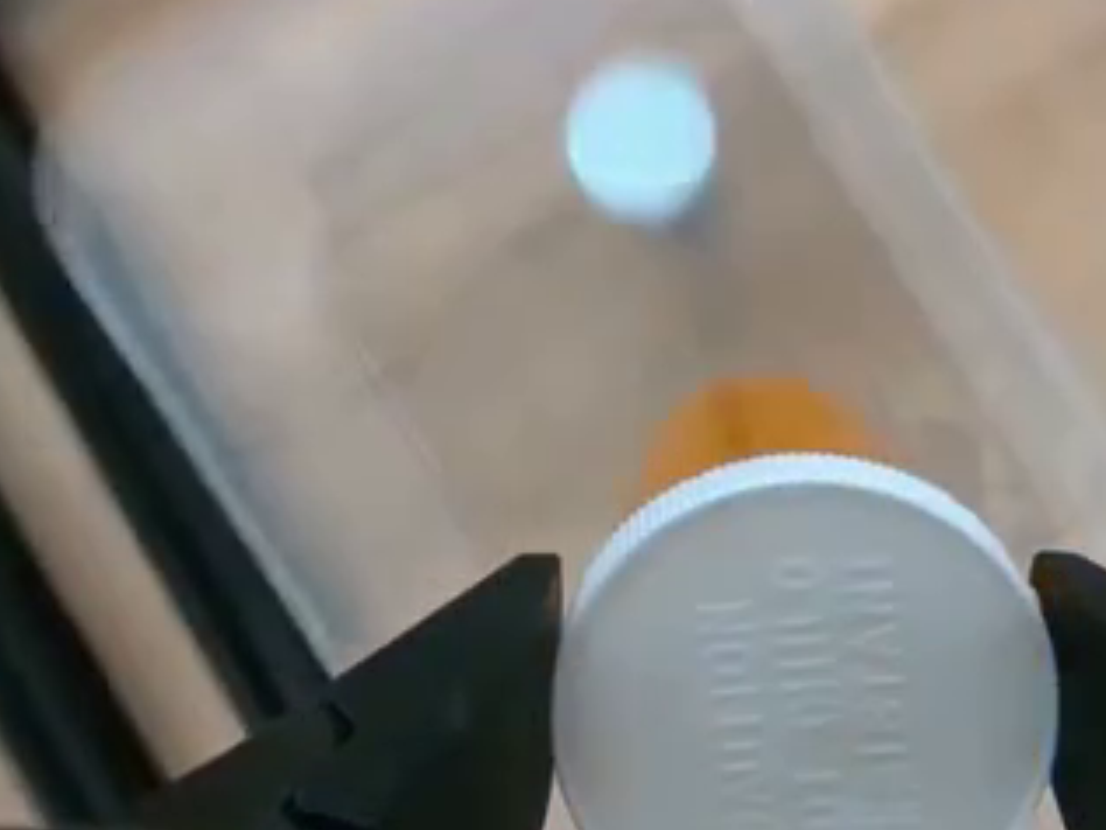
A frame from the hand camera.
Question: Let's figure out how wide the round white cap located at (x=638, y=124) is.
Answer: ~2.7 cm.

